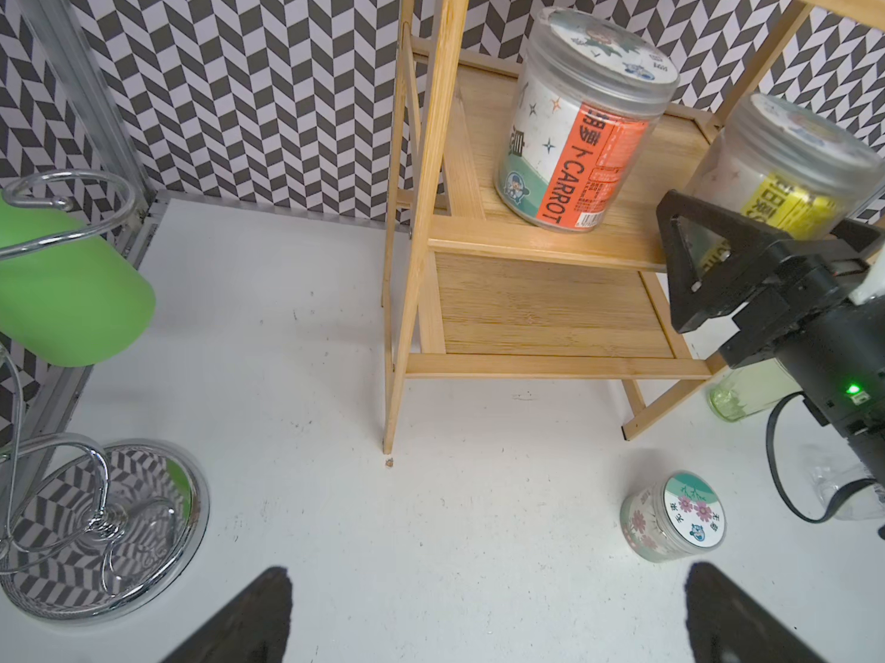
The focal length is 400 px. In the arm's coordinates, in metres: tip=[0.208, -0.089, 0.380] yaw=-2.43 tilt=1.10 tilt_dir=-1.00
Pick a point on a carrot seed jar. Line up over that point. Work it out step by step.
Carrot seed jar: at (599, 80)
Spot straight below the gripper: (372, 630)
Offset right in the image: about 0.056 m
Offset up in the image: about 0.198 m
Image right, in the arm's axes = (cos(yaw), sin(yaw)) = (cos(-2.43), sin(-2.43)) = (-0.757, -0.653)
Image up, in the arm's axes = (-sin(yaw), cos(yaw)) = (0.653, -0.757)
Move = offset right * image right + offset up * image up = 0.056 * (-0.757, -0.653) + 0.198 * (0.653, -0.757) = (0.087, -0.186) m
Target = tip + move = (0.208, -0.089) + (0.087, -0.186) = (0.295, -0.275) m
Distance to move = sqrt(0.087^2 + (-0.186)^2) = 0.205 m
Lined up before the move (within 0.02 m)? 0.205 >= 0.02, so no
